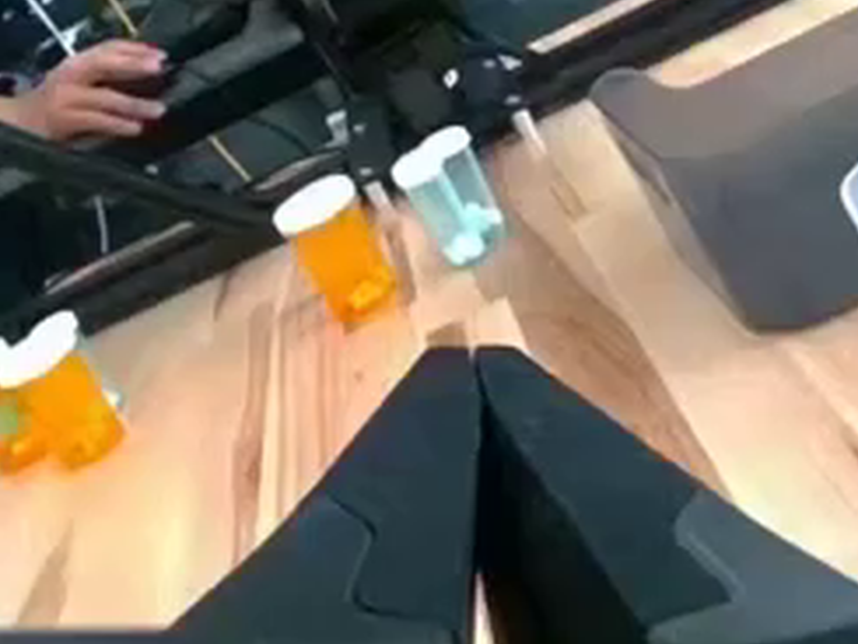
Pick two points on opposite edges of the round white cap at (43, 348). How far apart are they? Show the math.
Actual size ≈ 5.1 cm
Edges: (2, 384), (76, 320)
Apparent size = √((76 - 2)² + (384 - 320)²) = 98 px
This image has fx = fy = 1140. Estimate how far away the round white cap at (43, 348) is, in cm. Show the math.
Distance = focal length × actual size / apparent size = 1140 × 5.1 / 98 = 59.3 cm
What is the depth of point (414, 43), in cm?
74.3
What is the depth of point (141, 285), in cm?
77.6
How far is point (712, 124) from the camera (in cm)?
50.2
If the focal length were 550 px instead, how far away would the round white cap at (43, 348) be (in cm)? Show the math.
Distance = focal length × actual size / apparent size = 550 × 5.1 / 98 = 28.6 cm
